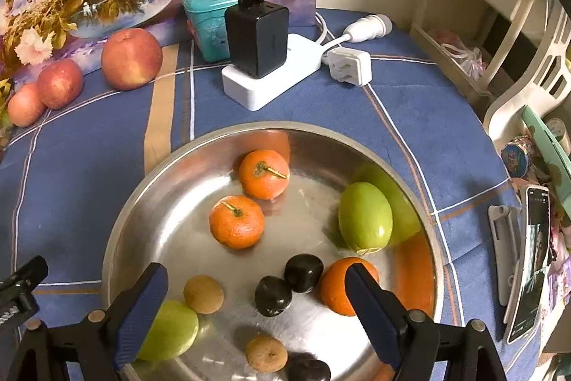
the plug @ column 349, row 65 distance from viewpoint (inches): 8
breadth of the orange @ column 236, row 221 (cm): 4
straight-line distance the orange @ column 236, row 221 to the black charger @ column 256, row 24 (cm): 15
